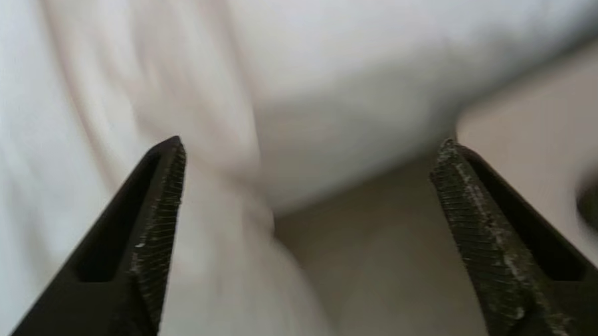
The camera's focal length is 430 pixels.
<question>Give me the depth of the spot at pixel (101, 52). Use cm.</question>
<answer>The spot at pixel (101, 52) sits about 19.9 cm away.</answer>
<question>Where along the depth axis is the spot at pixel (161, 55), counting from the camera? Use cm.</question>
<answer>Approximately 20.3 cm.</answer>
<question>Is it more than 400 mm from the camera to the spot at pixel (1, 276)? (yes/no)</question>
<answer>no</answer>
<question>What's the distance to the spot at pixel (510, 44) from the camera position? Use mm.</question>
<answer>About 305 mm from the camera.</answer>
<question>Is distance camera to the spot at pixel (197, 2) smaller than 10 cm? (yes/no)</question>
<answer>no</answer>
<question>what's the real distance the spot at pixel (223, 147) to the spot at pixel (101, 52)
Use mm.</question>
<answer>They're about 73 mm apart.</answer>
